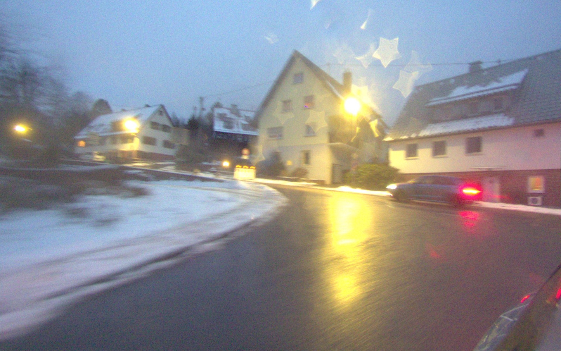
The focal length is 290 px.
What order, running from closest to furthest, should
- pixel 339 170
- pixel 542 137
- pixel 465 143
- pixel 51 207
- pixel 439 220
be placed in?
pixel 51 207, pixel 439 220, pixel 542 137, pixel 465 143, pixel 339 170

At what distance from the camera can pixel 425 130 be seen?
20750 millimetres

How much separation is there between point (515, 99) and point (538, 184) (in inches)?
200

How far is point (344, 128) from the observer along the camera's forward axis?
3126cm

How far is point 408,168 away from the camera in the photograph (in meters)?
21.9

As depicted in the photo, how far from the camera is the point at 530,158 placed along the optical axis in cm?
1627

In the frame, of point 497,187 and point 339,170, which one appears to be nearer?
point 497,187

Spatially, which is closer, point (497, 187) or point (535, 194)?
point (535, 194)

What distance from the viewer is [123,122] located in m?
51.6

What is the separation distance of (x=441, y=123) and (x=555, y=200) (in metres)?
7.55

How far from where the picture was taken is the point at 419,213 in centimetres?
975

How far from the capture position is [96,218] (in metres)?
6.07

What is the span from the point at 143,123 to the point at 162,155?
20.6 ft

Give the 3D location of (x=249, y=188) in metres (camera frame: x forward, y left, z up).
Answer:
(14.98, 1.42, -0.82)

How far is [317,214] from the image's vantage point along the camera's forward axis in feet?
29.5

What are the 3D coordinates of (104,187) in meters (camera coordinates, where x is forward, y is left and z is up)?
(8.04, 4.77, -0.40)

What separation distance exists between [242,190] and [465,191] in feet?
32.6

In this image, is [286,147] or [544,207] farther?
[286,147]

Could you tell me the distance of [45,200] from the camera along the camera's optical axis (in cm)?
640

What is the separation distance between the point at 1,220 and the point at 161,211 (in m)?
3.00

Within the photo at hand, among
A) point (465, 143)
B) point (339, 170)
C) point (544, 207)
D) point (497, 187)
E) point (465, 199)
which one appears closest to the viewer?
point (465, 199)

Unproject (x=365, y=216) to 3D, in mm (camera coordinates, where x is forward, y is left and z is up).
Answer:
(8853, -2719, -1308)

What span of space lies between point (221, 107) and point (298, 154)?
21216 millimetres
